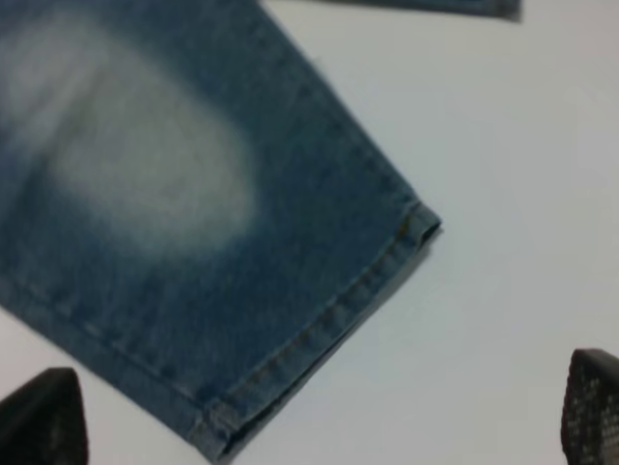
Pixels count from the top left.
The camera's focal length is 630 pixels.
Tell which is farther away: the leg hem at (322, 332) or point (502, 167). Point (502, 167).
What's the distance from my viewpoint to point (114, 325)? 328mm.
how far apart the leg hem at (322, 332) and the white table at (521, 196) 157mm.
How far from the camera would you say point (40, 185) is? 347mm.
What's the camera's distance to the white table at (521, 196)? 397mm.
